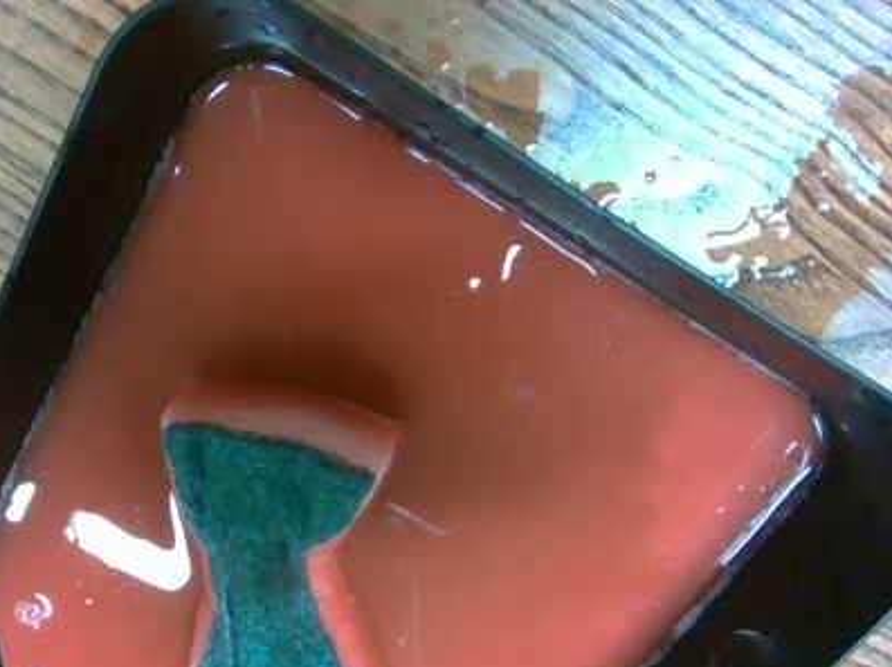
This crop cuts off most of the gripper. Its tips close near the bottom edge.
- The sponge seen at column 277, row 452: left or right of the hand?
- left
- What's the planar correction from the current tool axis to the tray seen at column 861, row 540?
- right by 12.6 cm, then down by 3.7 cm
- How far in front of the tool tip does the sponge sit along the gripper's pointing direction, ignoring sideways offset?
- 6.8 cm
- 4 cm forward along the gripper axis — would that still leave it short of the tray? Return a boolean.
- true
